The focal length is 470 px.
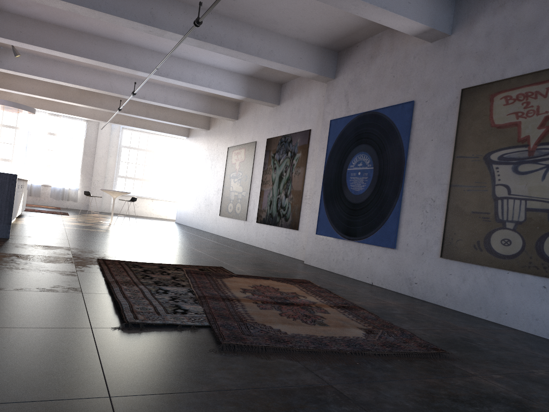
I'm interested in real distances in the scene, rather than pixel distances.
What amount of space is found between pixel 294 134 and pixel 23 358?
8668mm

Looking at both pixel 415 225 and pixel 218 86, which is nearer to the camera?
pixel 415 225

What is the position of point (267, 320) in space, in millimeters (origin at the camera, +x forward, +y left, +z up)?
(3686, 212, -808)

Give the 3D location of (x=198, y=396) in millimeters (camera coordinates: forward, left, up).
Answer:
(2150, 434, -816)

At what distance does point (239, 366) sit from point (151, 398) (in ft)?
2.13

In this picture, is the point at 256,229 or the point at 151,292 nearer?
the point at 151,292

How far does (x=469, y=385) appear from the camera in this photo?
2.82 m

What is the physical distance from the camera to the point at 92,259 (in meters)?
5.97

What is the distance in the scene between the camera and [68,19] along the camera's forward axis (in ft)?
28.9

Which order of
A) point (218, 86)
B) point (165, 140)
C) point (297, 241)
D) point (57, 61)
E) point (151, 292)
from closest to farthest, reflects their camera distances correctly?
point (151, 292), point (297, 241), point (218, 86), point (57, 61), point (165, 140)

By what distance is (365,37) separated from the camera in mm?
7905

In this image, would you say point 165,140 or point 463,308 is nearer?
point 463,308

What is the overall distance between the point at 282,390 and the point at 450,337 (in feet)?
7.26

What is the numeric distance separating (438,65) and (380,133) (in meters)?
1.36

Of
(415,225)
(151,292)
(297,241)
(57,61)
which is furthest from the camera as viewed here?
(57,61)

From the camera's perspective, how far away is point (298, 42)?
841cm

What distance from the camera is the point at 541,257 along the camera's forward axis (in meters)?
4.71

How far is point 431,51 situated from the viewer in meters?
6.51

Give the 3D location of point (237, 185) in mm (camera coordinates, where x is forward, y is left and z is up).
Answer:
(13384, 1606, 875)

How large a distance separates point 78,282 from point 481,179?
4420 millimetres

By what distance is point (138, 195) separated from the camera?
21.3 m

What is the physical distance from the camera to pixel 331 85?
887 cm

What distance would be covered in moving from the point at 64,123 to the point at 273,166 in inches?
491
